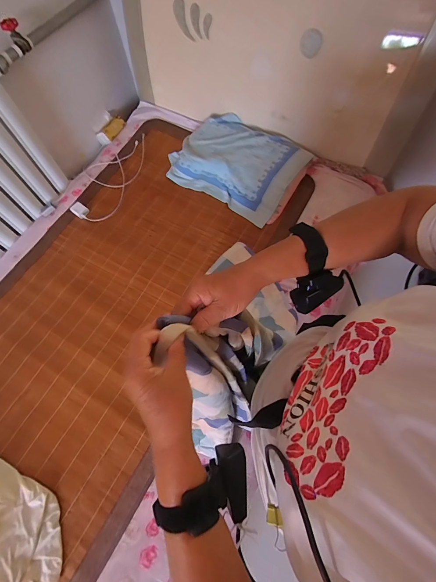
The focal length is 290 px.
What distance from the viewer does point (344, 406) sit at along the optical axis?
0.895 feet

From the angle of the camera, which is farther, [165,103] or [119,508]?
[165,103]

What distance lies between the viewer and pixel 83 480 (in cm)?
79.3

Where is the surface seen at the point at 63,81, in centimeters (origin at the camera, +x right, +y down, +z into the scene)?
(-64.5, -87.2, 119.7)

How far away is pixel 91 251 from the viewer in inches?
44.55

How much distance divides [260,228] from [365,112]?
0.557 metres

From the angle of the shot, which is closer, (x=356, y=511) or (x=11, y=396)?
(x=356, y=511)

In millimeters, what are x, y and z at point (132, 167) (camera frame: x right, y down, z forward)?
(-380, -546, 1273)

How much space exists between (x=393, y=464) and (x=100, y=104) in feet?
5.432

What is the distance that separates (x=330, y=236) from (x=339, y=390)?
0.180m

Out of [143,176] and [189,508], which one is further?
[143,176]

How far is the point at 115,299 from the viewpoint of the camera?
40.68 inches

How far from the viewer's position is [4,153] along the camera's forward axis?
100.8 cm

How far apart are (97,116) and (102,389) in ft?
4.047

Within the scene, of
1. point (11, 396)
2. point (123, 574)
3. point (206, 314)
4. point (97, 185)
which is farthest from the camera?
point (97, 185)

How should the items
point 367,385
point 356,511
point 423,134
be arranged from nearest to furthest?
point 356,511
point 367,385
point 423,134

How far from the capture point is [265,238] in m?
1.068

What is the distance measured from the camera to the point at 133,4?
1.092 meters

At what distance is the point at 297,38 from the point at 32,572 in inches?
65.80

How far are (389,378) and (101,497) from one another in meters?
0.855

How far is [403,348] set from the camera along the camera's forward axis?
24.7cm

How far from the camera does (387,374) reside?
24.8cm

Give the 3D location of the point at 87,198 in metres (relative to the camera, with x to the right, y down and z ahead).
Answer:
(-0.546, -0.385, 1.197)
